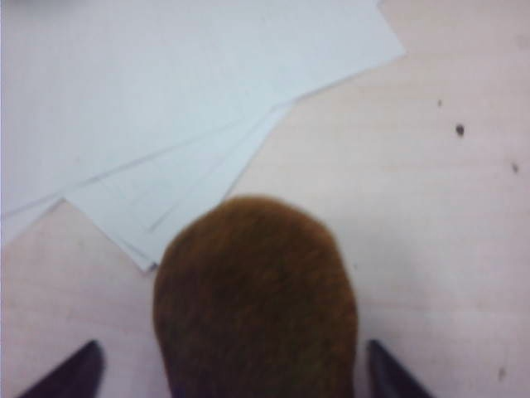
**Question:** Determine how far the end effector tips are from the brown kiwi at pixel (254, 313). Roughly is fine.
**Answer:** 2 cm.

